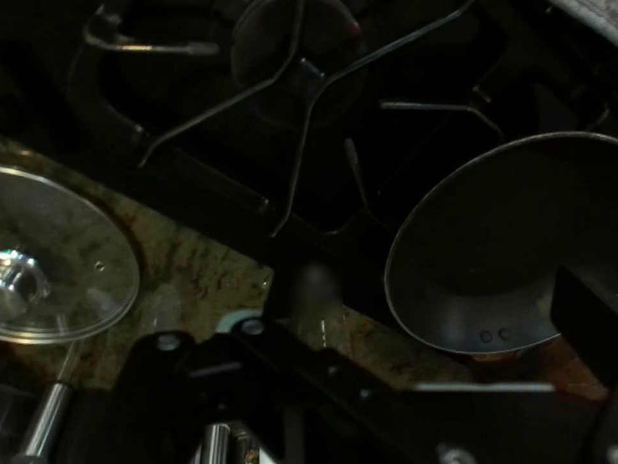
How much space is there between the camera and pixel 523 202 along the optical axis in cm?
35.0

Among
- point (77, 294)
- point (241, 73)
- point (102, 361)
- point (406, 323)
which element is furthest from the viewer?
point (102, 361)

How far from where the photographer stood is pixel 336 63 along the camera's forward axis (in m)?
0.307

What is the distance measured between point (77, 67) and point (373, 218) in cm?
22.5

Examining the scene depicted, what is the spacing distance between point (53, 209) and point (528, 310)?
398 millimetres

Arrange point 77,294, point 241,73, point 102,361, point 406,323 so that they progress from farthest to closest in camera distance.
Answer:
point 102,361
point 77,294
point 406,323
point 241,73

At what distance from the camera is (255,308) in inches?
18.92

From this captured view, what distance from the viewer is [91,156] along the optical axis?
346 mm

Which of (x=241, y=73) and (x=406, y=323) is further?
(x=406, y=323)

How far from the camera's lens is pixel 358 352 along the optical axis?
0.537 m

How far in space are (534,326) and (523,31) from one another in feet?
0.766

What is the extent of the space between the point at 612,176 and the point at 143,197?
0.340 metres

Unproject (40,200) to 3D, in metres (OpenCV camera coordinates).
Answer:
(-0.208, -0.025, 0.381)

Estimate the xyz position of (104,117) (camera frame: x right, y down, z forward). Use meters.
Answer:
(-0.137, -0.077, 0.326)

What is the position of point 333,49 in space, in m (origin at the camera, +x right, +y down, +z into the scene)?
(0.016, -0.116, 0.302)

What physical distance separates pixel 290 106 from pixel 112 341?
32.7 centimetres

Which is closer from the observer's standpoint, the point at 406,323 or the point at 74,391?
the point at 406,323

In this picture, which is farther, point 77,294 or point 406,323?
point 77,294

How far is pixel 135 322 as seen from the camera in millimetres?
481

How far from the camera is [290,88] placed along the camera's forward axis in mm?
293

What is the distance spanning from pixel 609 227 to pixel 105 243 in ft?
1.336

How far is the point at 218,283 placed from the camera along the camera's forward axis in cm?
45.6

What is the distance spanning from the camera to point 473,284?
0.396 metres
